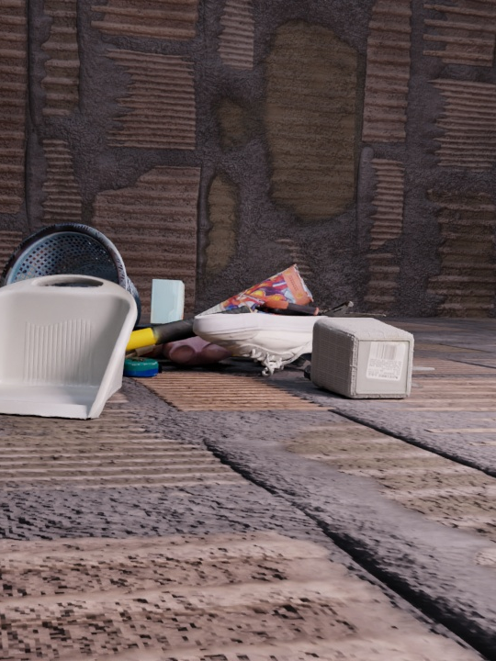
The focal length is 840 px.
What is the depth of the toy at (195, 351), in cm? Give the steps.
Edges: (160, 355), (224, 348)
Physical size ~ 10.0 cm
Size in pixels = sqrt((224 - 160)**2 + (355 - 348)**2) = 64 px
Depth = focal length * physical size / size in pixels = 840 * 10.0 / 64 = 131.2 cm
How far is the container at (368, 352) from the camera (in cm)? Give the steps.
Edges: (312, 358), (413, 358)
Physical size ~ 12.3 cm
Size in pixels = 413 - 312 = 101 px
Depth = focal length * physical size / size in pixels = 840 * 12.3 / 101 = 102.3 cm
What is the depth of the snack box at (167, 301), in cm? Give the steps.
Edges: (165, 278), (165, 323)
Physical size ~ 7.8 cm
Size in pixels = 323 - 278 = 45 px
Depth = focal length * physical size / size in pixels = 840 * 7.8 / 45 = 145.6 cm
